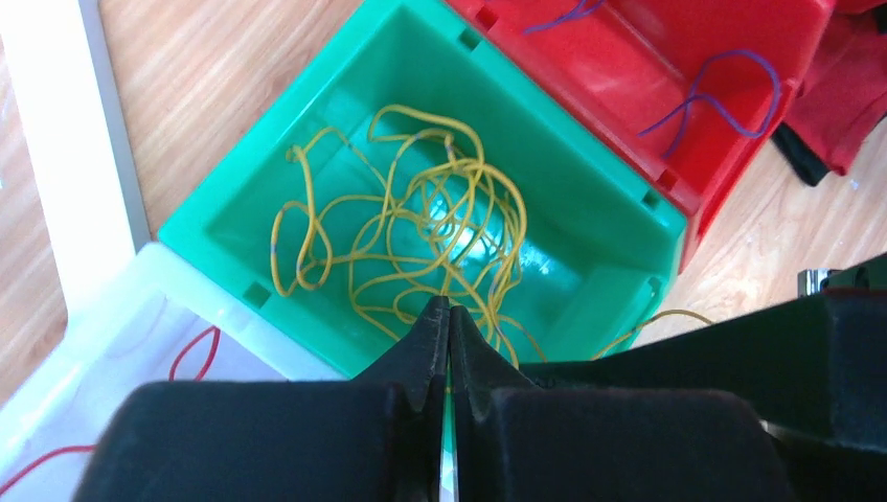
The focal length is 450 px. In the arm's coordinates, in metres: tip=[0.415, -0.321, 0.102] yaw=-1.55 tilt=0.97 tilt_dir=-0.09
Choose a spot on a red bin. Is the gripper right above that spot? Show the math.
Red bin: at (617, 62)
Going straight down, the gripper lands at: (425, 306)
Error right in the picture ≈ 0.104 m
Error up in the picture ≈ 0.137 m
Picture right, in the arm's axes = (cos(yaw), sin(yaw)) = (cos(-1.55), sin(-1.55)) = (0.021, -1.000)
Picture up, in the arm's axes = (-sin(yaw), cos(yaw)) = (1.000, 0.021)
Move = error right × picture right + error up × picture up = 0.104 × (0.021, -1.000) + 0.137 × (1.000, 0.021) = (0.139, -0.101) m
New position = tip + move = (0.415, -0.321) + (0.139, -0.101) = (0.554, -0.422) m
Length of the move = √(0.139² + (-0.101)²) = 0.172 m
Lined up (within 0.02 m)? 0.172 ≥ 0.02, so no
